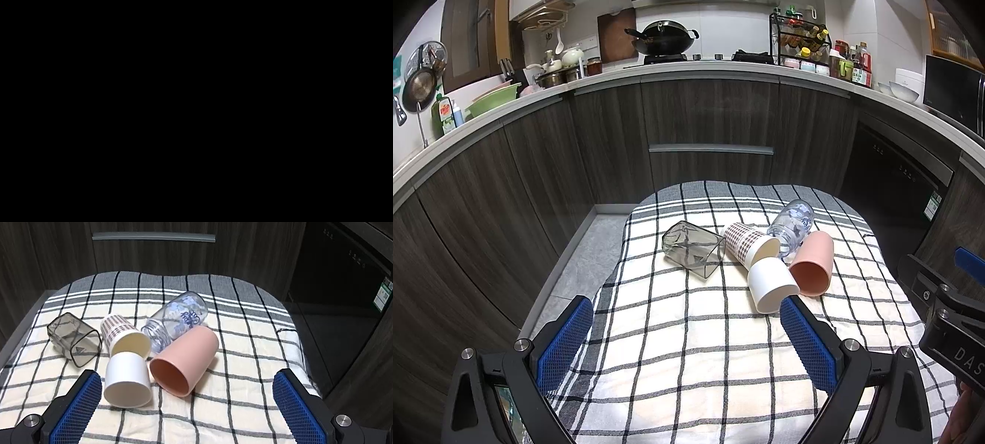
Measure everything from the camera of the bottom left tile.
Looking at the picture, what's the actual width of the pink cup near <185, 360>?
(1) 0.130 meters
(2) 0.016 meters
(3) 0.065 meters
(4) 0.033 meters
(3) 0.065 meters
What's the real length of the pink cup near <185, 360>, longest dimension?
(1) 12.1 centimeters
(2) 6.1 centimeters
(1) 12.1 centimeters
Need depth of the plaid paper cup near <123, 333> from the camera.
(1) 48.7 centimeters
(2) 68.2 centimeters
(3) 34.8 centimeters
(3) 34.8 centimeters
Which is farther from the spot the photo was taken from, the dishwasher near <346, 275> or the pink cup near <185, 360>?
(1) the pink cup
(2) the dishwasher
(2) the dishwasher
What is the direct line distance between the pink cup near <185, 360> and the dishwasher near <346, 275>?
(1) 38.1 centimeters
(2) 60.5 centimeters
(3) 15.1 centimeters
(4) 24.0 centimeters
(2) 60.5 centimeters
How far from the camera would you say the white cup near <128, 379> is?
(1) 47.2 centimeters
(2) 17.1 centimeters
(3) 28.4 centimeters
(3) 28.4 centimeters
